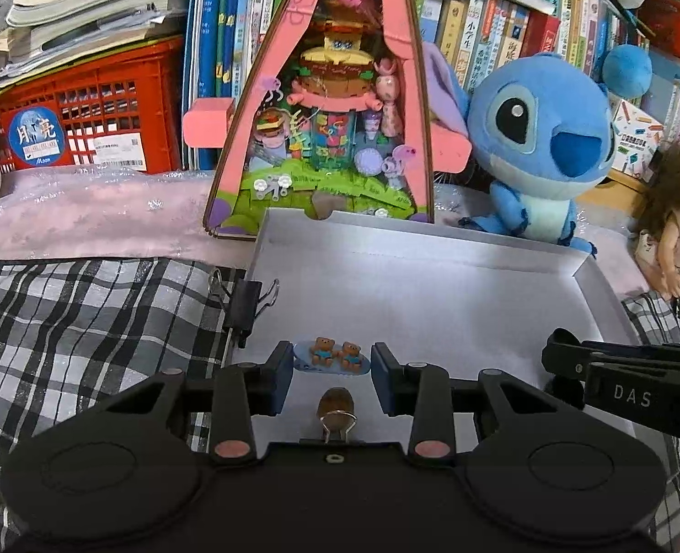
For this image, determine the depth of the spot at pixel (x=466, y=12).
roughly 9.8 inches
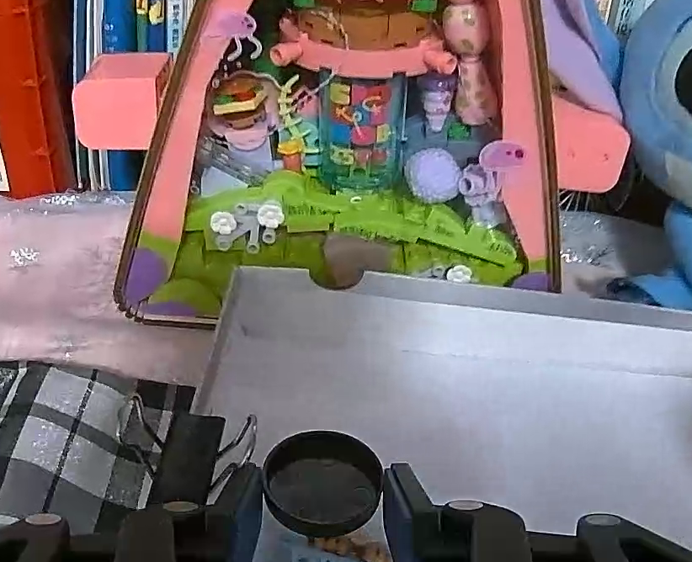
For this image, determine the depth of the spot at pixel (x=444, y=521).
roughly 4.0 inches
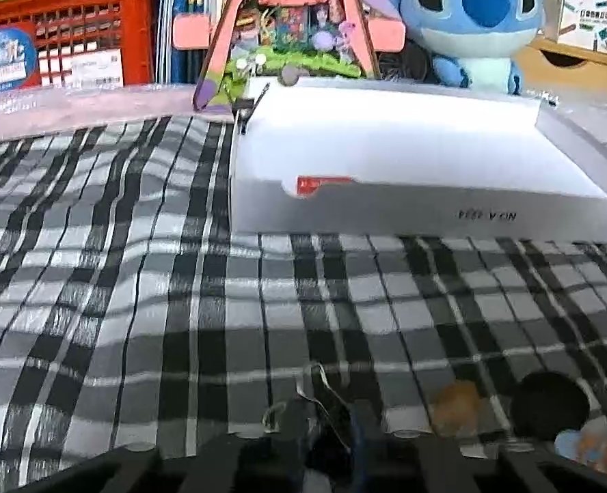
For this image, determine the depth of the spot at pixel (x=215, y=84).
roughly 18.1 inches
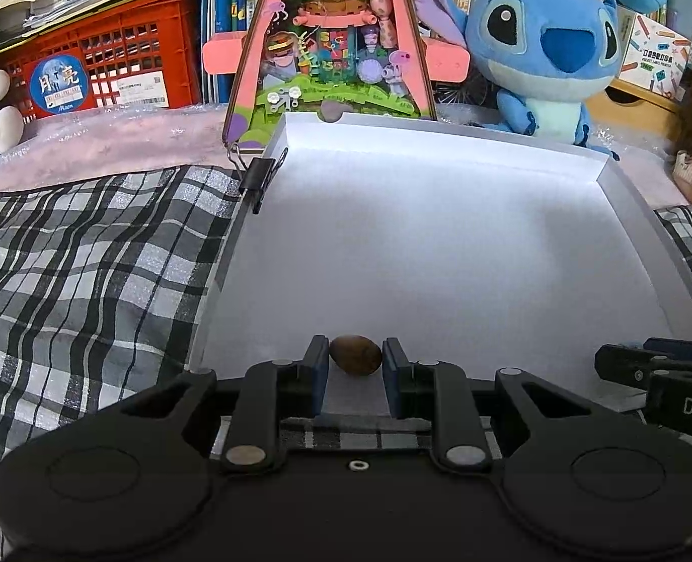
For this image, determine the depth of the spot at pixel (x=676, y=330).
roughly 7.3 inches
